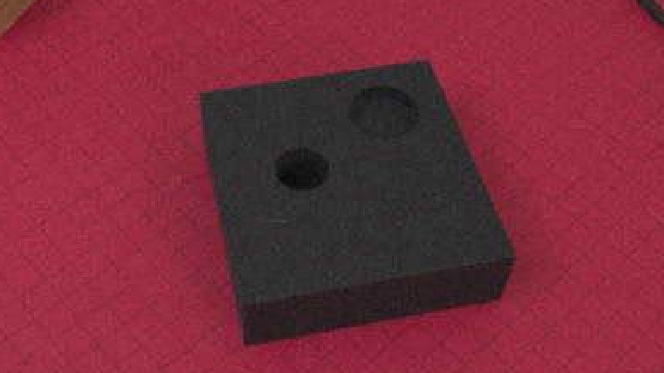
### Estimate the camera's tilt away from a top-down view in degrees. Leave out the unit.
37

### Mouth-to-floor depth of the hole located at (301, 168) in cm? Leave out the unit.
1.4

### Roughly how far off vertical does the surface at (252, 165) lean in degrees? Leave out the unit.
90

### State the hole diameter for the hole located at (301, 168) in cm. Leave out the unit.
1.5

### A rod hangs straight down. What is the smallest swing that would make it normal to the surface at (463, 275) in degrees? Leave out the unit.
90

